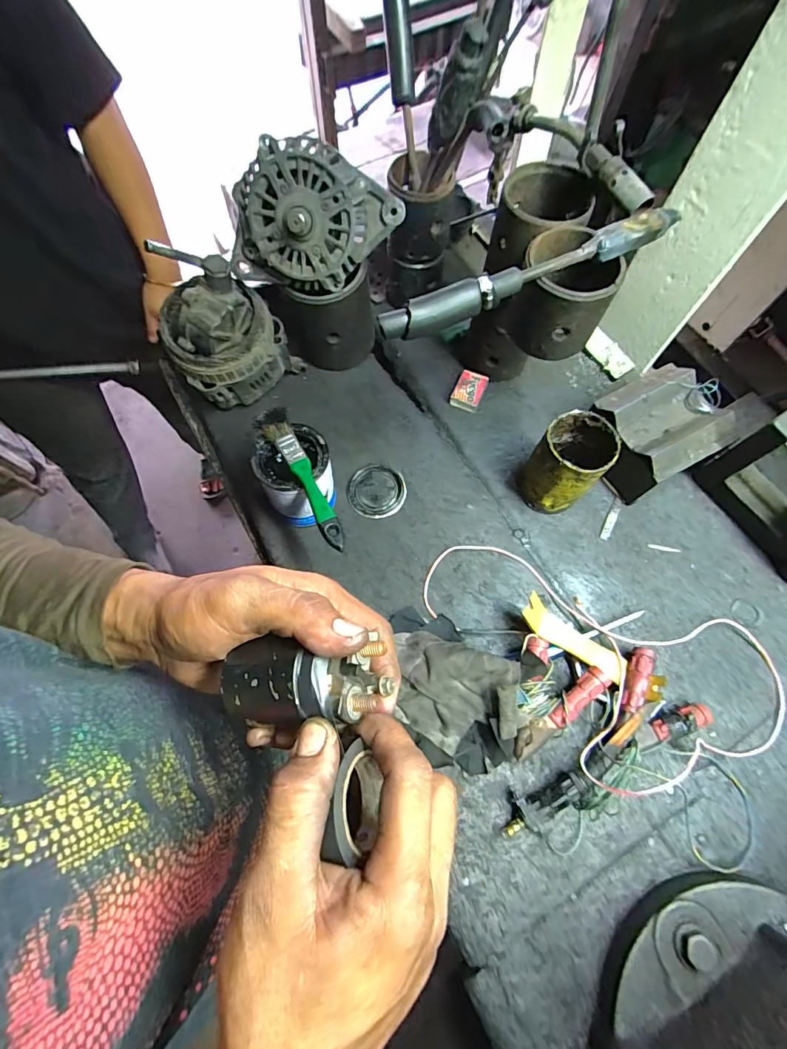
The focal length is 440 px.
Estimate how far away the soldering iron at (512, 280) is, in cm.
37.5
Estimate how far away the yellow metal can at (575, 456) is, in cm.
51.3
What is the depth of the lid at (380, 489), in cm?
57.1
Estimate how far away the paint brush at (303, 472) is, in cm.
45.4
